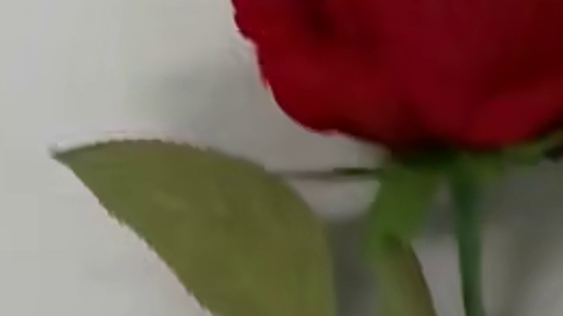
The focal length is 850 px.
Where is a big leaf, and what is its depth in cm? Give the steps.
Pixel: (243, 243)
Endpoints: (176, 274), (273, 177)
Apparent size = sqrt((273 - 176)^2 + (274 - 177)^2) = 137 px
True size ≈ 3.0 cm
Distance from the camera = focal length * true size / apparent size = 850 * 3.0 / 137 = 18.6 cm
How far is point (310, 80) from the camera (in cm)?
15.8
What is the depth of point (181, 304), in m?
0.204
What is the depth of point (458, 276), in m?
0.193
